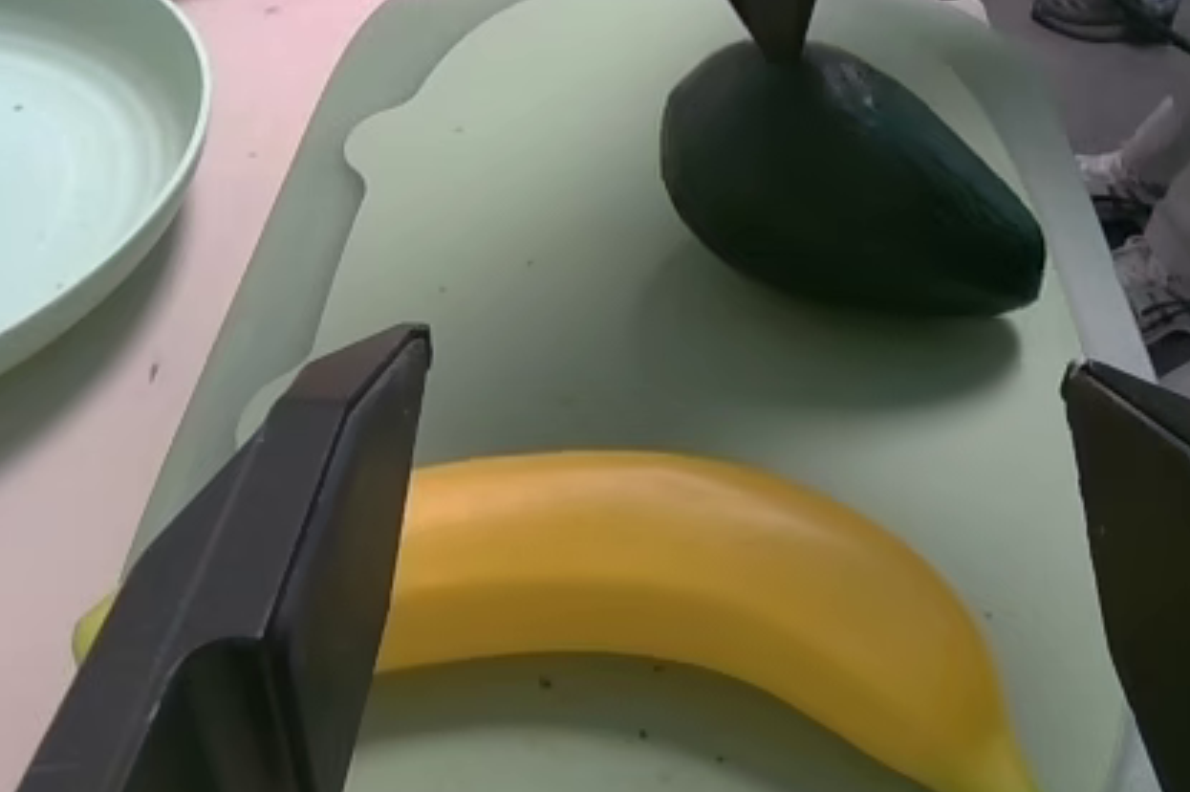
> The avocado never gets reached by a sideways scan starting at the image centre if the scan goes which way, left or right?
left
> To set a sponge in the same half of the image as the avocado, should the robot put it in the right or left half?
right
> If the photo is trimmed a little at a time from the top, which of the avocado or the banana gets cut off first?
the avocado
